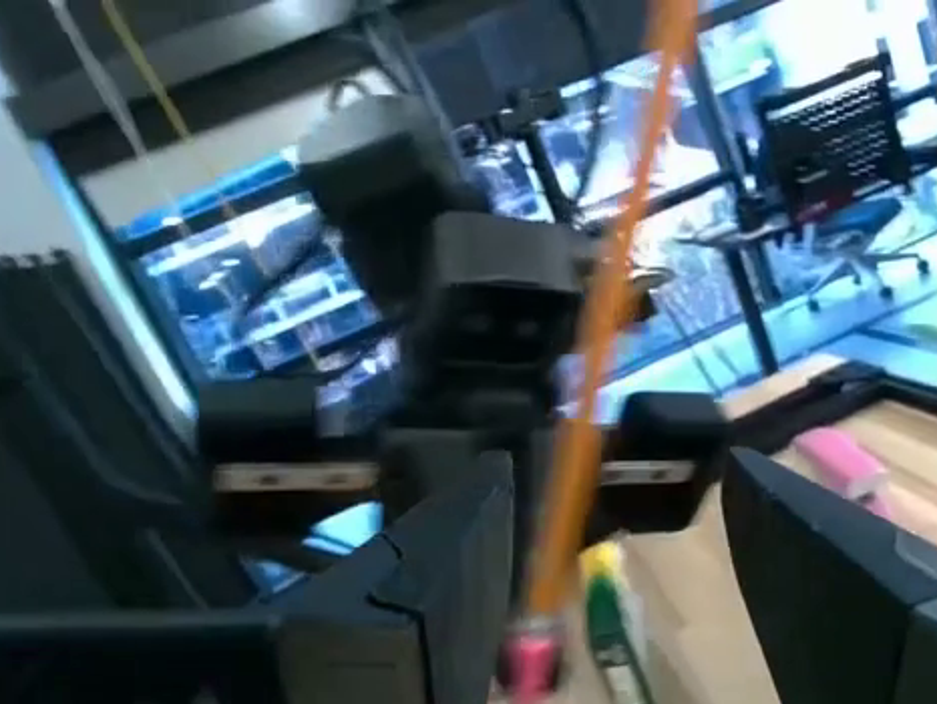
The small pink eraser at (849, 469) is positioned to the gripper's right.
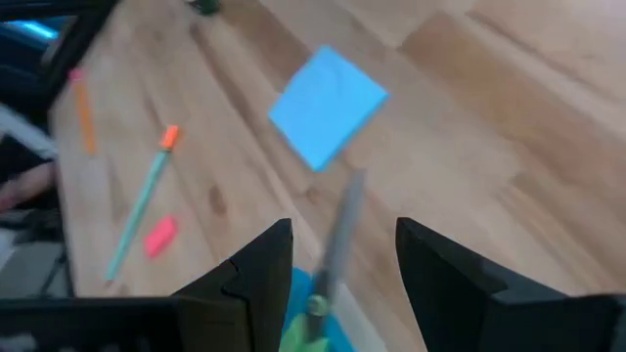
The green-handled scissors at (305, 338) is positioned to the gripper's left.
